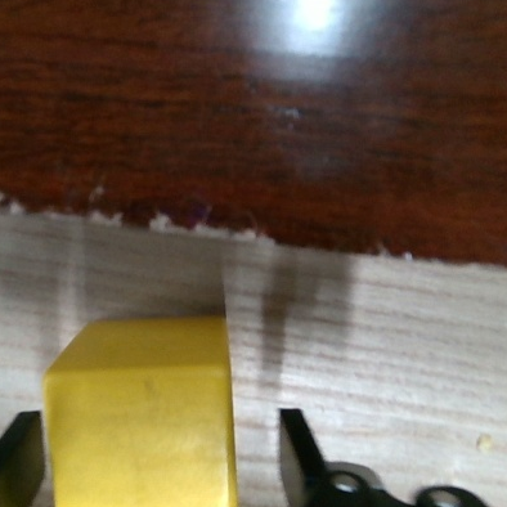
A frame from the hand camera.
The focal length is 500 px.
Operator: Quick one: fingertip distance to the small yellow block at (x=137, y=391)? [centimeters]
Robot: 4.6 centimeters
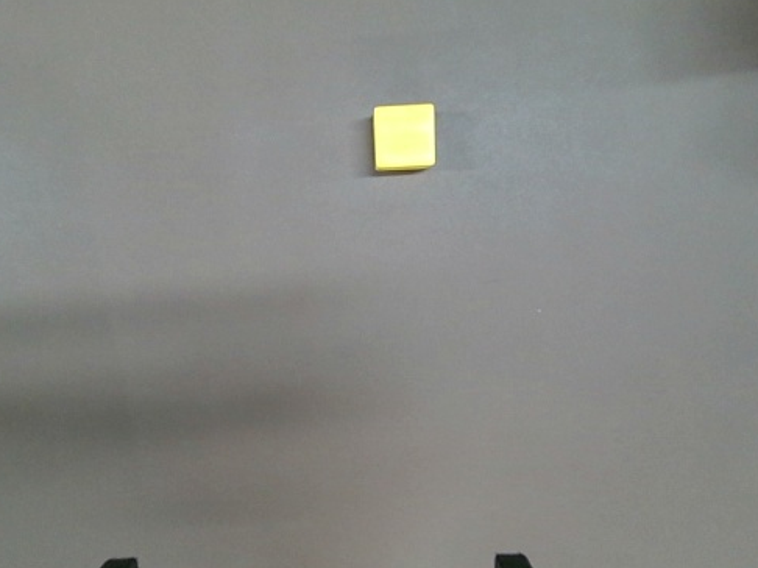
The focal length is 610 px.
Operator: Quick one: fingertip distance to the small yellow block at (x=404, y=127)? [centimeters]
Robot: 41.5 centimeters
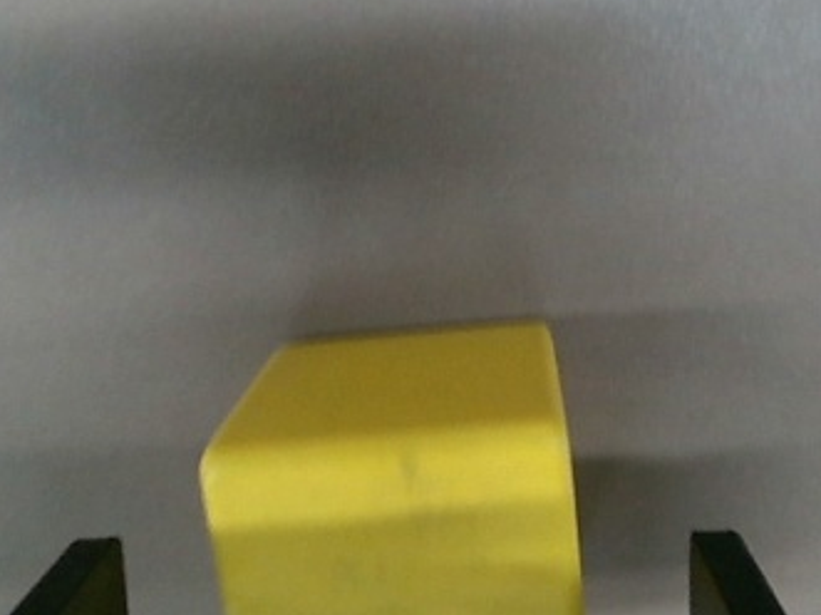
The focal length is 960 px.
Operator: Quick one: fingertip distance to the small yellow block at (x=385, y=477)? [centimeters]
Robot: 4.3 centimeters
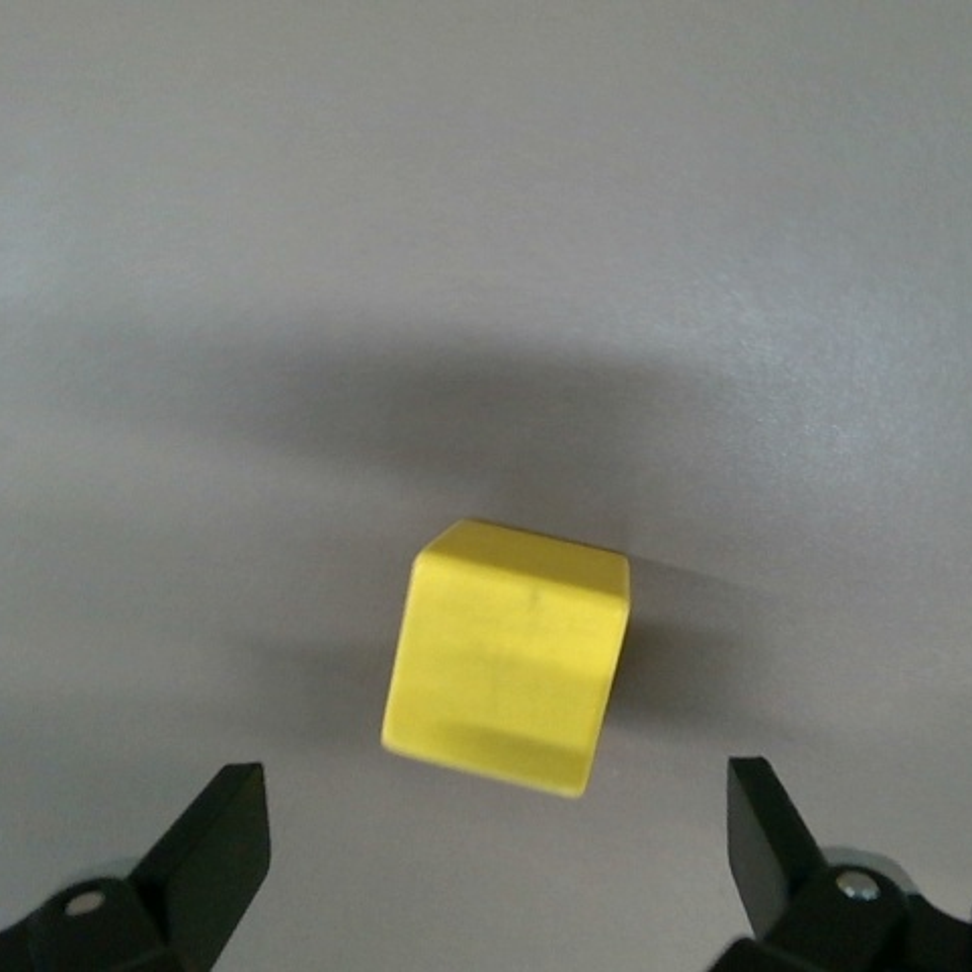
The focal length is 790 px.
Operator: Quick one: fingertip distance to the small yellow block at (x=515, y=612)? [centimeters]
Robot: 3.5 centimeters
